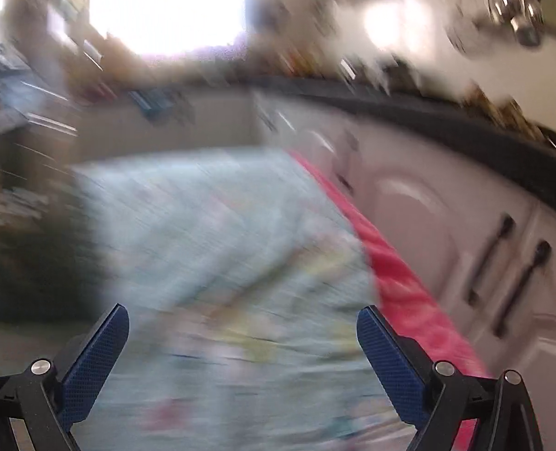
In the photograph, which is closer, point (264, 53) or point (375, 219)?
point (375, 219)

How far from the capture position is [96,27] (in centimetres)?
143.0

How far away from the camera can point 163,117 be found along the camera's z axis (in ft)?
4.764

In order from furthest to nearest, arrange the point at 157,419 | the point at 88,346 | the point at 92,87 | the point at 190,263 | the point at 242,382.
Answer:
the point at 92,87, the point at 190,263, the point at 242,382, the point at 157,419, the point at 88,346

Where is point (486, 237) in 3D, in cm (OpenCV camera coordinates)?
(25.7, 1.3, 27.7)

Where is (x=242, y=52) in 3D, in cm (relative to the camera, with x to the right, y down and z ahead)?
(-22.5, -127.0, 178.5)

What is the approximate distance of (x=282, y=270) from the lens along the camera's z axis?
293 millimetres

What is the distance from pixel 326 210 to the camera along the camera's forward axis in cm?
41.4

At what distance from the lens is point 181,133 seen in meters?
1.530

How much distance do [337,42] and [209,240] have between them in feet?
5.770

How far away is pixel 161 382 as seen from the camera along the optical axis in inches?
6.66

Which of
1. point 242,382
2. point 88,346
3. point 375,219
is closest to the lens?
point 88,346

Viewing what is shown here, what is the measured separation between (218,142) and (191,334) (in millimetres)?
1549

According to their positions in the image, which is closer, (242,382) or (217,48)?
(242,382)

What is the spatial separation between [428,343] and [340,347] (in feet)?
0.275

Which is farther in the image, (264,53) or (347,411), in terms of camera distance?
(264,53)

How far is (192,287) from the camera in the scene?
263 mm

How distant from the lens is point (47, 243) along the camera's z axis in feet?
0.526

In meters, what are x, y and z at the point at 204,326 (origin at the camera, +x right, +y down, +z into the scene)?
(-0.060, 0.085, 0.222)

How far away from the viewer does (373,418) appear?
15.2 centimetres

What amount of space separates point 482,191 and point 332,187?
28.6 centimetres

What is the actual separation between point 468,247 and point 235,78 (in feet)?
6.454

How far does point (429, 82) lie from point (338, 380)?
3.756 ft
